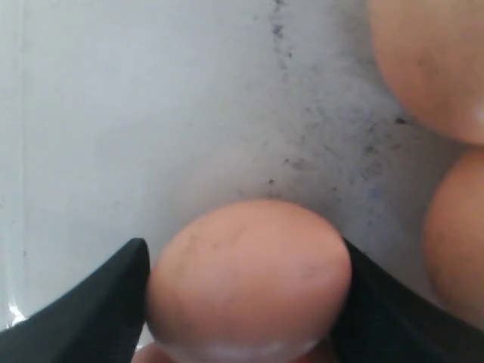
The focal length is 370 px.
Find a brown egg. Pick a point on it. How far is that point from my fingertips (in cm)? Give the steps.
Where the fingertips would meet: at (239, 264), depth ≈ 12.0 cm
Brown egg: at (247, 286), depth ≈ 8.7 cm
Forward = object depth - fingertip depth = 8.7 - 12.0 = -3.3 cm
Right of the fingertips ≈ 0.2 cm
Down from the fingertips ≈ -0.4 cm
Distance = sqrt(forward^2 + right^2 + down^2) = sqrt((-3.3)^2 + 0.2^2 + (-0.4)^2) = 3.3 cm
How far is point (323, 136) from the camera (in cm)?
11.0
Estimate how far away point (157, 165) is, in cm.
11.7
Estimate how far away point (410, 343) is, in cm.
6.8
